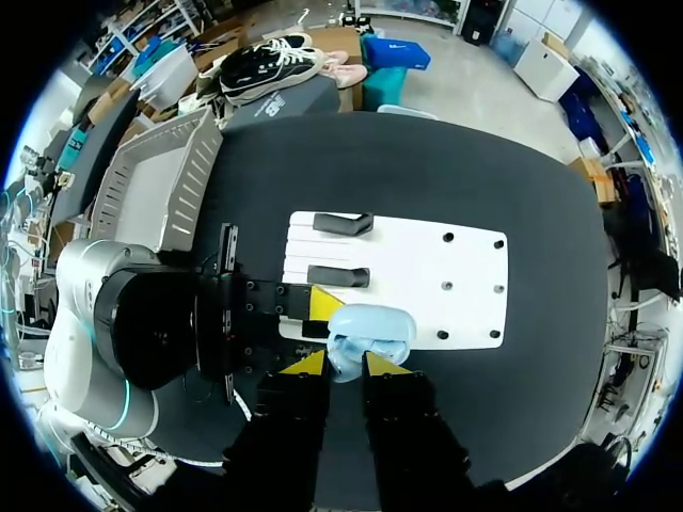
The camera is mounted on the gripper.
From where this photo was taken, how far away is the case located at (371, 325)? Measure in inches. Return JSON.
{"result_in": 4.4}

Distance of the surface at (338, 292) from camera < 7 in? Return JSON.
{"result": false}

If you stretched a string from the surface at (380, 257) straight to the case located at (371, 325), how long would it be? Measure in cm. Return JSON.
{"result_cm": 16.3}

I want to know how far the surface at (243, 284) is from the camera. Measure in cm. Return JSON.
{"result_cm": 13.3}

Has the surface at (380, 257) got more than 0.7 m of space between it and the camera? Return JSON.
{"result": false}

